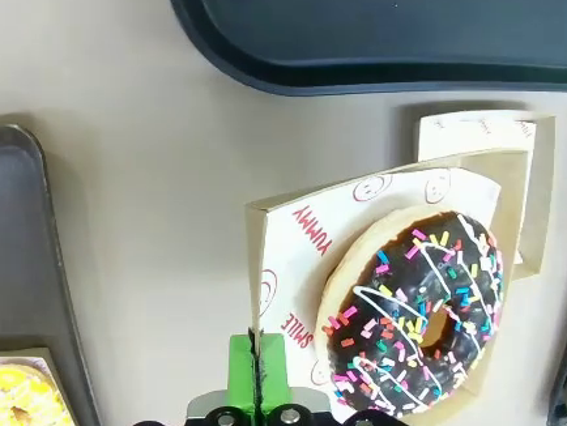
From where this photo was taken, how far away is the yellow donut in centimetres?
Approximately 34.8 cm
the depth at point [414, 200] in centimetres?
Approximately 16.6 cm
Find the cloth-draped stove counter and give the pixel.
I'd need a view that shows the cloth-draped stove counter, and this one doesn't.
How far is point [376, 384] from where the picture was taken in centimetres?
Approximately 16.7 cm
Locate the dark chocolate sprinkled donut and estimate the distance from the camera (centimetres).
[414, 310], 16.3 cm
